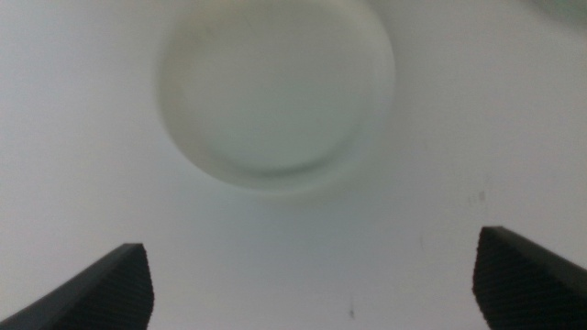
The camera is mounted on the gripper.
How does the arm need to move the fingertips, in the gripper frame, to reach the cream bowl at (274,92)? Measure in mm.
Shift 19 millimeters left, 7 millimeters up and 238 millimeters forward.

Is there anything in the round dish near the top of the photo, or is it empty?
The round dish looks empty.

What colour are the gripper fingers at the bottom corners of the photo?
Black or very dark grey

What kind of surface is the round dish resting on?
It is on a pale, whitish flat surface with a few small dark marks.

